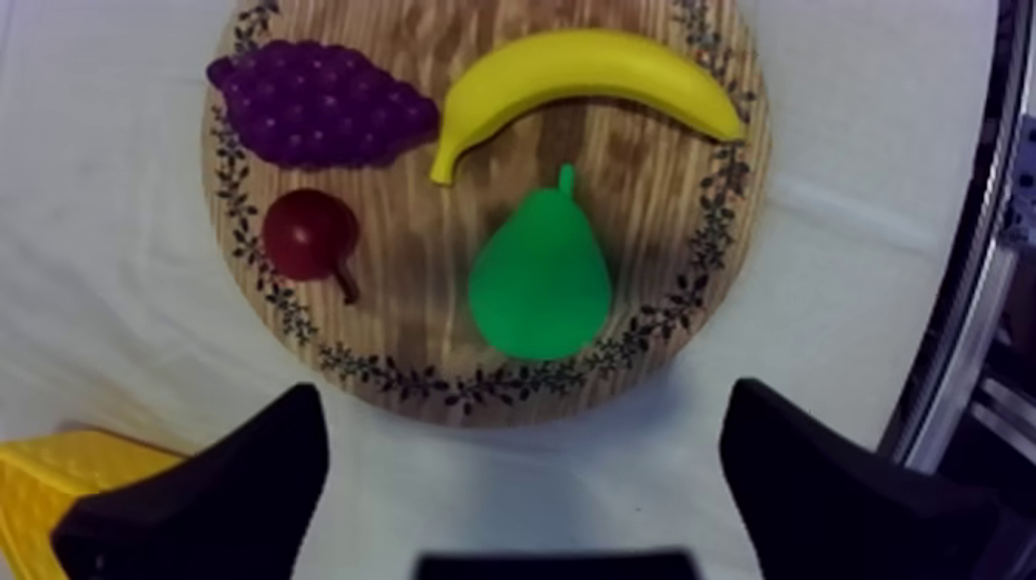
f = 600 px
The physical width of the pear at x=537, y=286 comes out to 6.9 cm.
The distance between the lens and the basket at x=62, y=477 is 30.2 cm.
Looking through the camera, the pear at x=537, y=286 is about 28.3 cm away.
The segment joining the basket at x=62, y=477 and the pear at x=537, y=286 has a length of 34.3 cm.
